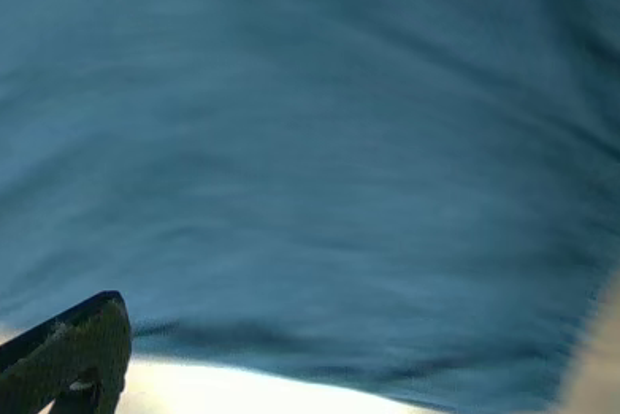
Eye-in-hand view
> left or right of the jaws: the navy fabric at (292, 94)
left
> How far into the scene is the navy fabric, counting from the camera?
~23.1 cm
